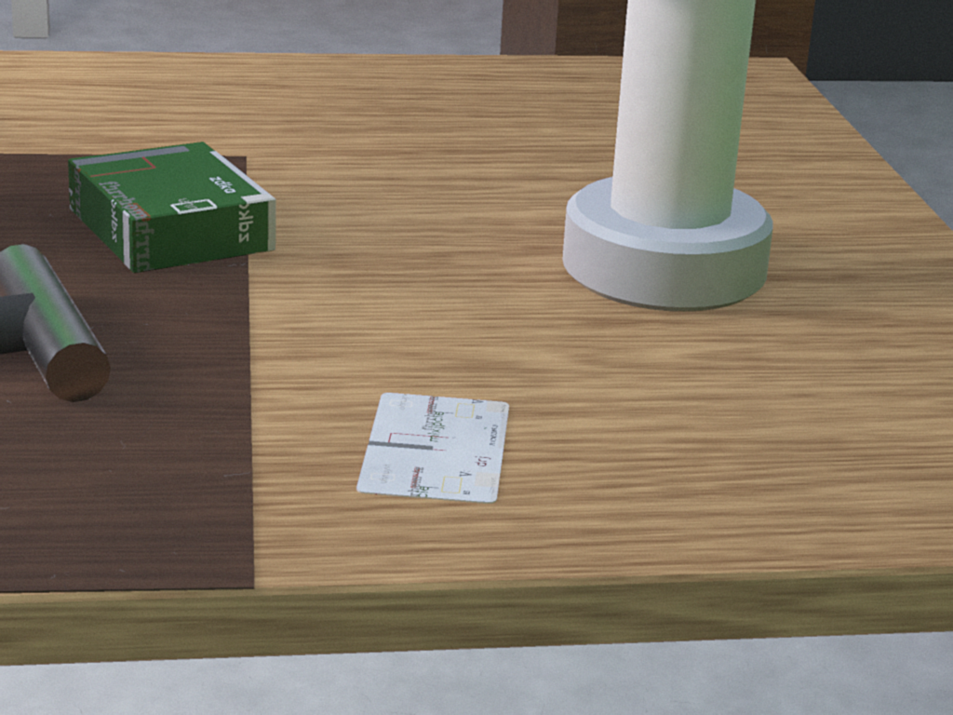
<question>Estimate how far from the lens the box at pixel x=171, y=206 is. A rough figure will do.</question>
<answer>927 mm</answer>
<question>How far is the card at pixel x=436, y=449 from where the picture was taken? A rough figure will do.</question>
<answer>779 mm</answer>
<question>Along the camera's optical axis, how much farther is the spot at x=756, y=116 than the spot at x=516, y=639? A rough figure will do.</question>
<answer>488 mm</answer>
